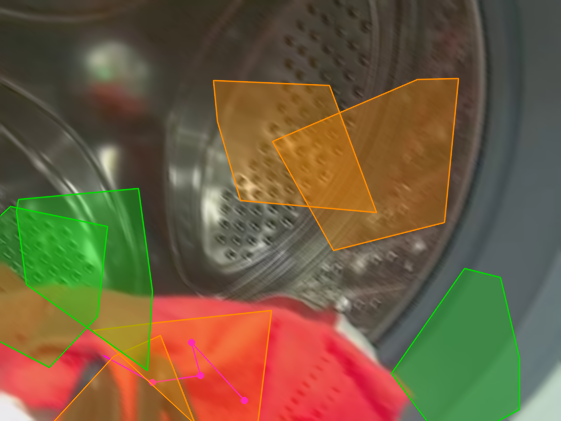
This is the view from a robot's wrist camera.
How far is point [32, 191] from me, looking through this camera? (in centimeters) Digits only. 54.2
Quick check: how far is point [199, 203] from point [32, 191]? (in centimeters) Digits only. 16.0
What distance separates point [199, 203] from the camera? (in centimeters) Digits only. 57.1
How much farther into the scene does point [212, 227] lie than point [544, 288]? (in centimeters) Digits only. 33.4
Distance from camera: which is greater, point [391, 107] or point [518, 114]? point [391, 107]
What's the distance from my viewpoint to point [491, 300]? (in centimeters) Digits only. 26.4
